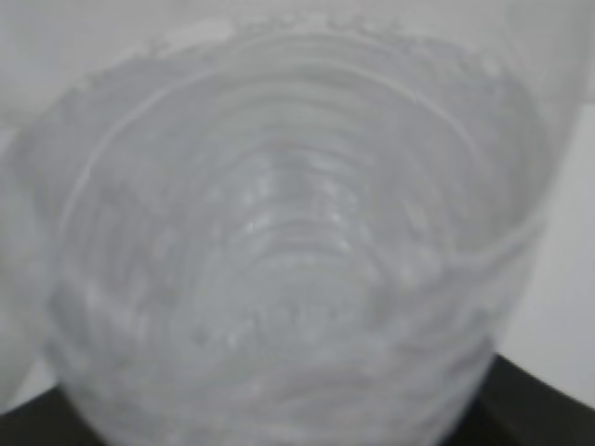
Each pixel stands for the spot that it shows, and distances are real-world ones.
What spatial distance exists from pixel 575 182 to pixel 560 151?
0.120ft

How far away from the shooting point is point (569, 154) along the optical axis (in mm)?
342

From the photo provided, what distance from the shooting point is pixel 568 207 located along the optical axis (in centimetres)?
29.7

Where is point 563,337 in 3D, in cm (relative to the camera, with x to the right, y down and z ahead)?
(12.9, 6.4, 22.5)

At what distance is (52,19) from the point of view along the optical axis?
0.390 metres

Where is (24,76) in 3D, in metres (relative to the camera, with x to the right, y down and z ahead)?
(-0.256, -0.121, 0.428)

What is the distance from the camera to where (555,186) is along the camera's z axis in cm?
31.5

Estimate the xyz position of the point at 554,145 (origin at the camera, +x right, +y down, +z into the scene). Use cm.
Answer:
(19.4, -4.6, 35.0)

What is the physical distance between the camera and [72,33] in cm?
39.8

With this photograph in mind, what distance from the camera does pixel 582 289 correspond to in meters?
0.246

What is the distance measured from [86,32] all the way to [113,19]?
0.029m

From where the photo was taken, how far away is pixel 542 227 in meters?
0.287

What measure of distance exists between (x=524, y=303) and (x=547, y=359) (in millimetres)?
34

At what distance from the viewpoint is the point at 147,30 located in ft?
1.275

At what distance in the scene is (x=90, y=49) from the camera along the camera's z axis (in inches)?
16.00
